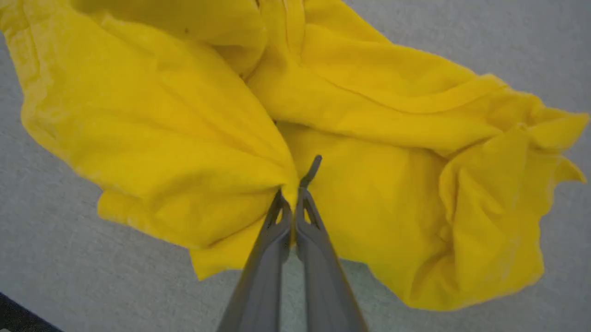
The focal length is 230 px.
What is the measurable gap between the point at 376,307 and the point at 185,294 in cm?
11.2

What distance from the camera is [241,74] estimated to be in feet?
0.40

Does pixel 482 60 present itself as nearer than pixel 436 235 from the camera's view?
No

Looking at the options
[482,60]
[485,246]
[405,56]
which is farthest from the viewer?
[482,60]

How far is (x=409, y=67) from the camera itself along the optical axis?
137 millimetres

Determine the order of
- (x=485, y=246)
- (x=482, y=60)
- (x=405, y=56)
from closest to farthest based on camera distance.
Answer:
(x=485, y=246) < (x=405, y=56) < (x=482, y=60)

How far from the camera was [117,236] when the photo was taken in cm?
13.4

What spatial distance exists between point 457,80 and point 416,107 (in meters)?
0.03

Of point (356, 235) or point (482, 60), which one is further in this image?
point (482, 60)

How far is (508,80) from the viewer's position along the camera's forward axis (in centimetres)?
16.6

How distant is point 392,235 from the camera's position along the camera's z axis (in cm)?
13.1

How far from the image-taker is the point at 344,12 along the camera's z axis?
0.14 meters

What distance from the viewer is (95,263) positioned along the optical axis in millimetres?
134

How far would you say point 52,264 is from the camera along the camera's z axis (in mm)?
134

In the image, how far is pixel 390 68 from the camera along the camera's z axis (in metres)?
0.14

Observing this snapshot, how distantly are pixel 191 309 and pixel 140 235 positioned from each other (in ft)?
0.17

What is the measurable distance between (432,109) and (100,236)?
21.4 centimetres

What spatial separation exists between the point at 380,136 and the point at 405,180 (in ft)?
0.11

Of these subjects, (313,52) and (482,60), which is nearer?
(313,52)

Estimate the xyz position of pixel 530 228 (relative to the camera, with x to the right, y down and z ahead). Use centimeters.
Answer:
(14.0, 3.8, 12.9)

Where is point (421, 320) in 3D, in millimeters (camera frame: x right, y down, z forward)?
(76, 93, 133)

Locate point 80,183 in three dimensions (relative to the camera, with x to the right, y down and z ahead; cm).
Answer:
(-13.2, 1.1, 13.5)
